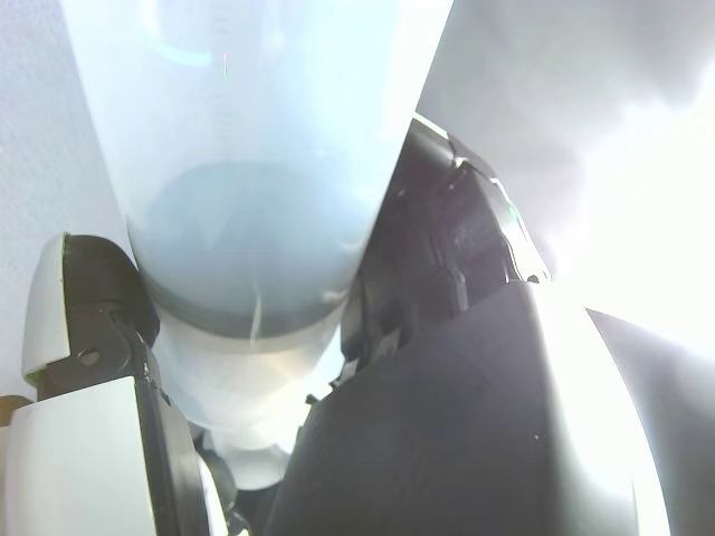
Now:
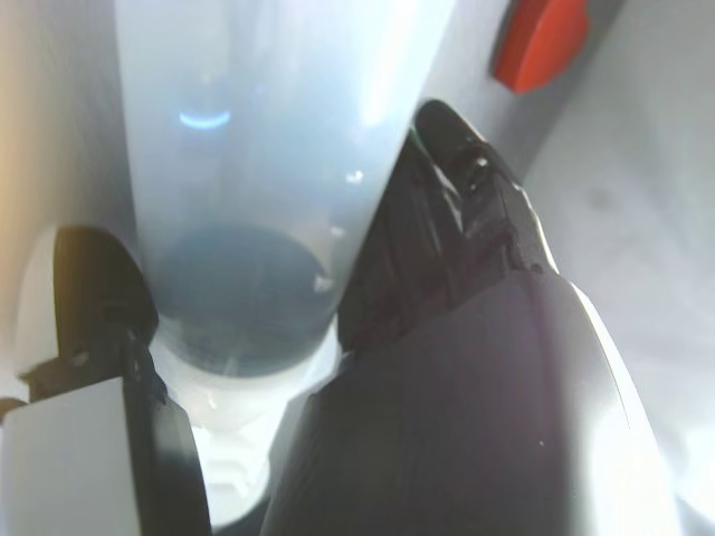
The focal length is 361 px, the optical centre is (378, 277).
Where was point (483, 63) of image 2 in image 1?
out of view
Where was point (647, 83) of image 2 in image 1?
out of view
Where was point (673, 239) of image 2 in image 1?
[505, 56]
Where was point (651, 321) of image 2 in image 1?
[505, 141]
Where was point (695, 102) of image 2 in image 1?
out of view
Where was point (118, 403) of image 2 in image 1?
moved
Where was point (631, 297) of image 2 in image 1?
[485, 123]
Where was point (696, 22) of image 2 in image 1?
out of view
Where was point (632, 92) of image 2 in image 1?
out of view
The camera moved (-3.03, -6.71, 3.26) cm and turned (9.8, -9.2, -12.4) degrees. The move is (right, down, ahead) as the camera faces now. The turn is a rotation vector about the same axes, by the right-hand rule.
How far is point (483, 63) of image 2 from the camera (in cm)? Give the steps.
Same point in image 1: out of view, so can't triangulate
Depth ≈ 19.6 cm
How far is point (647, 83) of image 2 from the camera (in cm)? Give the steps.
Same point in image 1: out of view, so can't triangulate
Depth ≈ 24.4 cm
